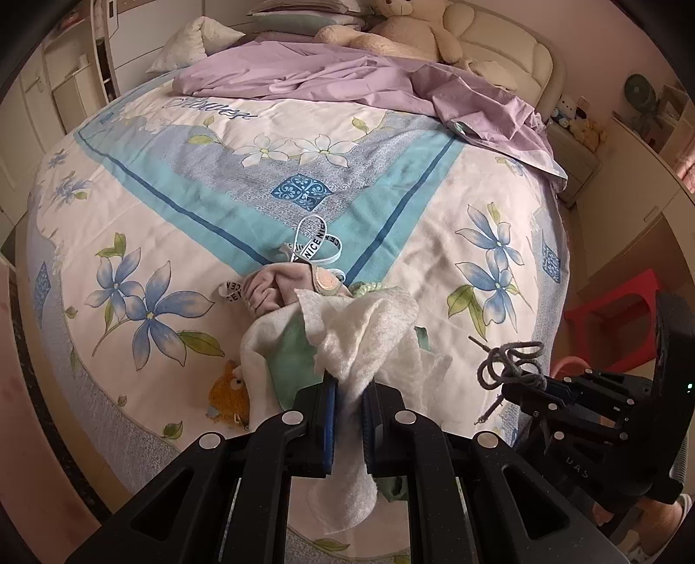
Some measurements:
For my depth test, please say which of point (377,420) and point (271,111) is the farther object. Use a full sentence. For point (377,420) versus point (271,111), the deeper object is point (271,111).
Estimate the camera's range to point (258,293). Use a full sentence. From the lens, point (258,293) is about 21.9 centimetres away.
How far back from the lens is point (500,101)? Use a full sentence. In camera coordinates, point (500,101) has a depth of 48.6 centimetres.
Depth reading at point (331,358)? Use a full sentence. Along the camera's viewing axis, point (331,358) is 10.5 centimetres out.
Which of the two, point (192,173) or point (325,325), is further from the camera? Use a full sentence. Of the pair point (192,173) and point (325,325), the one farther out is point (192,173).
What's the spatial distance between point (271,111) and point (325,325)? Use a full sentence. Measured point to point, point (271,111) and point (325,325) are 60.0 centimetres apart.
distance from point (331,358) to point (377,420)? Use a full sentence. Point (377,420) lies at a distance from point (331,358) of about 3.5 centimetres.
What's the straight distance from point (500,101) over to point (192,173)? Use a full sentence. Going straight from point (500,101) to point (192,173) covers 76.3 centimetres.
